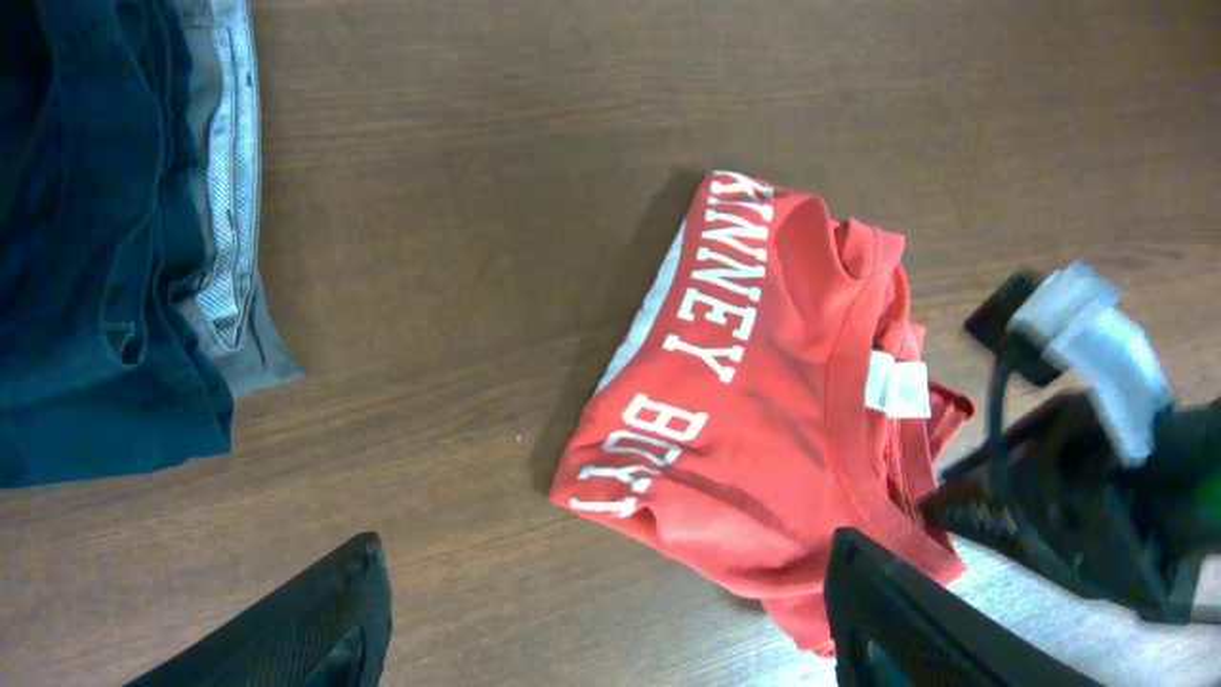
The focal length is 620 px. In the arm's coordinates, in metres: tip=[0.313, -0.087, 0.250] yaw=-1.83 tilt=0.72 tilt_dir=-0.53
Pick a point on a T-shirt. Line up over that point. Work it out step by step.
T-shirt: pixel (735, 457)
Where the gripper would land: (501, 508)
Offset right in the picture ≈ 0.122 m
Offset up in the picture ≈ 0.028 m
Picture right, in the arm's axes = (cos(yaw), sin(yaw)) = (cos(-1.83), sin(-1.83)) = (-0.256, -0.967)
Picture up, in the arm's axes = (-sin(yaw), cos(yaw)) = (0.967, -0.256)
Move = offset right * picture right + offset up * picture up = 0.122 * (-0.256, -0.967) + 0.028 * (0.967, -0.256) = (-0.004, -0.125) m
New position = tip + move = (0.313, -0.087) + (-0.004, -0.125) = (0.309, -0.212) m
Length of the move = sqrt((-0.004)^2 + (-0.125)^2) = 0.125 m
Lined up before the move (within 0.02 m)? 0.125 >= 0.02, so no
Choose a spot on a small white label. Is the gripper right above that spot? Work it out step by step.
Small white label: pixel (897, 382)
Where the gripper would land: (501, 508)
Offset right in the picture ≈ 0.229 m
Offset up in the picture ≈ 0.074 m
Picture right, in the arm's axes = (cos(yaw), sin(yaw)) = (cos(-1.83), sin(-1.83)) = (-0.256, -0.967)
Picture up, in the arm's axes = (-sin(yaw), cos(yaw)) = (0.967, -0.256)
Move = offset right * picture right + offset up * picture up = 0.229 * (-0.256, -0.967) + 0.074 * (0.967, -0.256) = (0.013, -0.240) m
New position = tip + move = (0.313, -0.087) + (0.013, -0.240) = (0.326, -0.327) m
Length of the move = sqrt(0.013^2 + (-0.240)^2) = 0.240 m
Lined up (within 0.02 m)? 0.240 >= 0.02, so no
